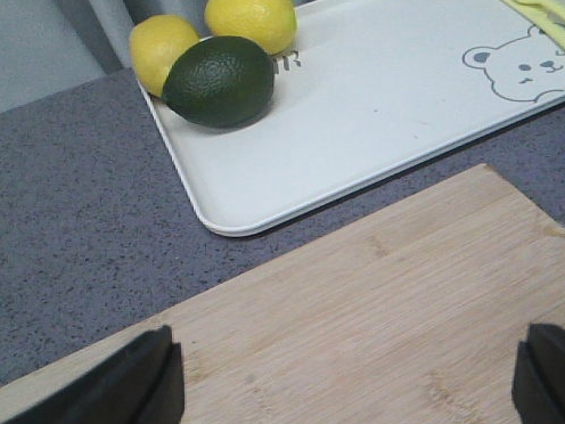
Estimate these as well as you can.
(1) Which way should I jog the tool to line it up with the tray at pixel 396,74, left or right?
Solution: right
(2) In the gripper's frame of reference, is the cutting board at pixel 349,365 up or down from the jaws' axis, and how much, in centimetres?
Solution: 9 centimetres down
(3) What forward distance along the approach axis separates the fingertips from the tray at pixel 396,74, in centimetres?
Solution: 39 centimetres
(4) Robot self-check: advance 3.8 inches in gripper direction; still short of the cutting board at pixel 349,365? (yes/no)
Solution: yes
